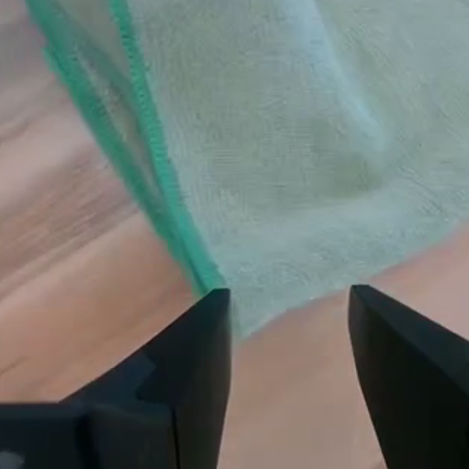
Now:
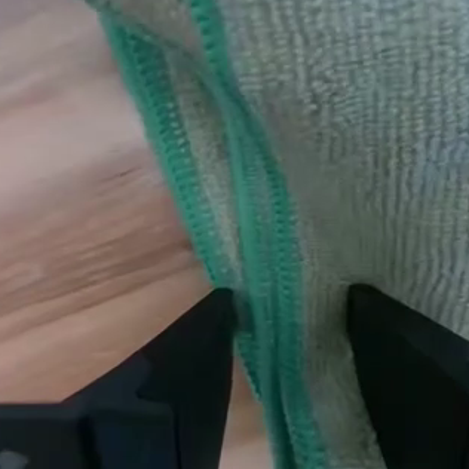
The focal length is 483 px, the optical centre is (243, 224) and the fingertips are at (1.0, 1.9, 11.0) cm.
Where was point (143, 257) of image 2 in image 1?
[107, 210]
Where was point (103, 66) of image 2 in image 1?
[62, 100]
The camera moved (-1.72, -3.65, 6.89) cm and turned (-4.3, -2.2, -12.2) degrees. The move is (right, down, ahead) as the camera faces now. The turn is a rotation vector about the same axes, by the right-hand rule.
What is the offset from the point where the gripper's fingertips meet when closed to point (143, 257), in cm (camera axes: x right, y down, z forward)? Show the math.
In image 1: (107, 210)
Lens distortion: small
Without the rotation = (107, 210) rotated by (4.3, 2.2, 12.2) degrees = (136, 148)
Shift in y = 148 − 257 = -109 px
Pixels from centre = 148 − 224 = -76 px
Depth = (focal length × move down − pixels from centre × move ahead) ÷ shift = (483 × (-3.65) − (-76) × 6.89) ÷ (-109) = (-1762.95 − (-523.64)) ÷ (-109) = -1239.31 ÷ (-109) = 11.4 cm
Right of the camera = (x − centre x) × depth ÷ focal length = (143 − 243) × 11.4 ÷ 483 = -2.4 cm
Down from the camera = (y − centre y) × depth ÷ focal length = (257 − 224) × 11.4 ÷ 483 = 0.8 cm
From the fingertips = (right, down, depth) − fingertips = (-2.4, 0.8, 11.4) − (1.0, 1.9, 11.0) = (-3.4, -1.1, 0.4) cm
Between the fingers? maybe
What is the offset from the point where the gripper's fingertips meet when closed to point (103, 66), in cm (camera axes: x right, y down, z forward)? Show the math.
In image 1: (62, 100)
Lens distortion: small
Without the rotation = (62, 100) rotated by (4.3, 2.2, 12.2) degrees = (113, 28)
Shift in y = 28 − 66 = -38 px
Pixels from centre = 28 − 224 = -196 px
Depth = (focal length × move down − pixels from centre × move ahead) ÷ shift = (483 × (-3.65) − (-196) × 6.89) ÷ (-38) = (-1762.95 − (-1350.44)) ÷ (-38) = -412.51 ÷ (-38) = 10.9 cm
Right of the camera = (x − centre x) × depth ÷ focal length = (103 − 243) × 10.9 ÷ 483 = -3.2 cm
Down from the camera = (y − centre y) × depth ÷ focal length = (66 − 224) × 10.9 ÷ 483 = -3.6 cm
From the fingertips = (right, down, depth) − fingertips = (-3.2, -3.6, 10.9) − (1.0, 1.9, 11.0) = (-4.2, -5.5, -0.1) cm
Between the fingers? no
